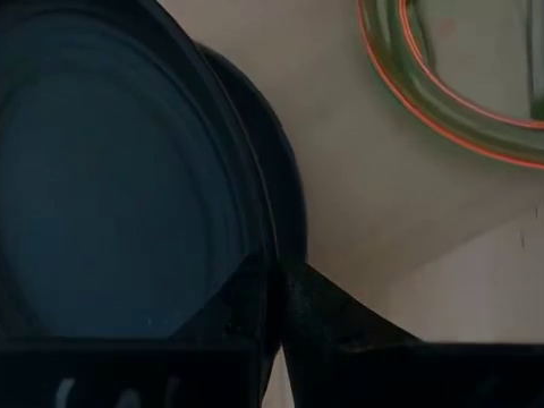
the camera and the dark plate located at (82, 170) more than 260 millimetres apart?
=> No.
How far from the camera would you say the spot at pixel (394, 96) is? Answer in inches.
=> About 6.2 inches.
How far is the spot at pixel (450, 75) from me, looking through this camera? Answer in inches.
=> About 5.8 inches.
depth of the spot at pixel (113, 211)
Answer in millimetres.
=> About 142 millimetres.
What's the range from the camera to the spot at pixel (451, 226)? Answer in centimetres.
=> About 15.2 centimetres.
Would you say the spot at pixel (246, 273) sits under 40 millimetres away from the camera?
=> No.
